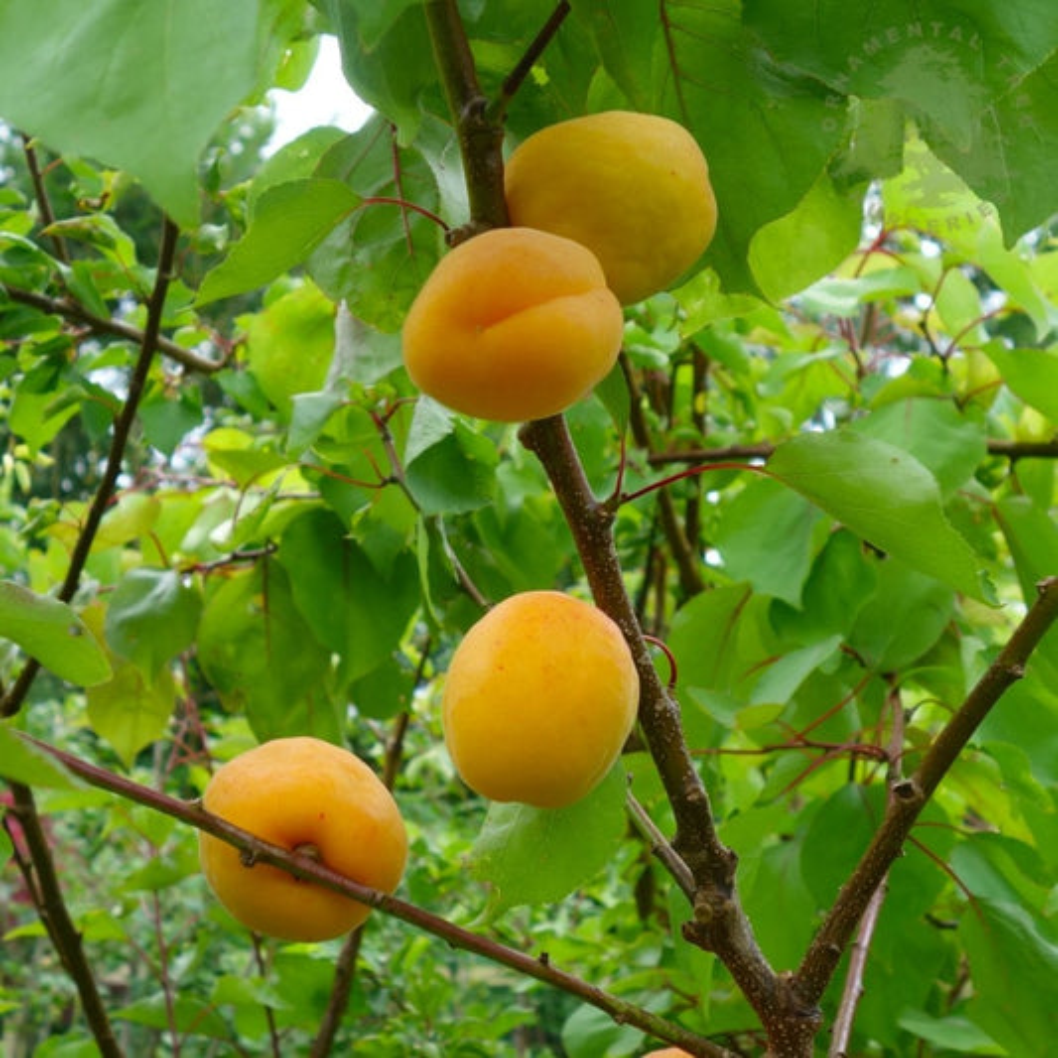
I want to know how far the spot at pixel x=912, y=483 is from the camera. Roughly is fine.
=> ~48 cm.
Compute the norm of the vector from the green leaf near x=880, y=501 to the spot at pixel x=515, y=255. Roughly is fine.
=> ~12 cm.
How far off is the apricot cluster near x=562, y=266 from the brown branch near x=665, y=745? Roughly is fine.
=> ~13 cm.
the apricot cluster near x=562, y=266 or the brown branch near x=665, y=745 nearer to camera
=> The apricot cluster.
